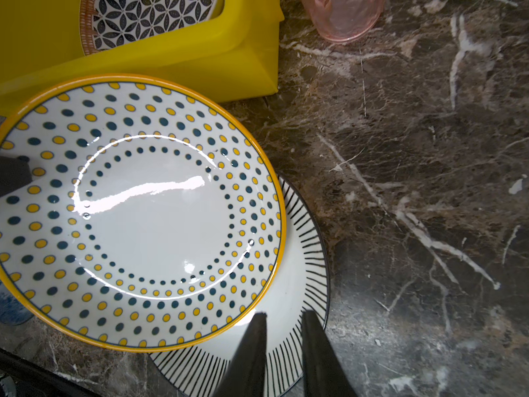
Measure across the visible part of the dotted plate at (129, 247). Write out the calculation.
Physical size ≈ 19.5 cm
Opposite edges: (114, 348), (152, 78)
Apparent size = √((152 − 114)² + (348 − 78)²) = 273 px
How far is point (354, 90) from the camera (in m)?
0.20
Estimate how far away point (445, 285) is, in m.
0.17
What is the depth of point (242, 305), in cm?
18.9
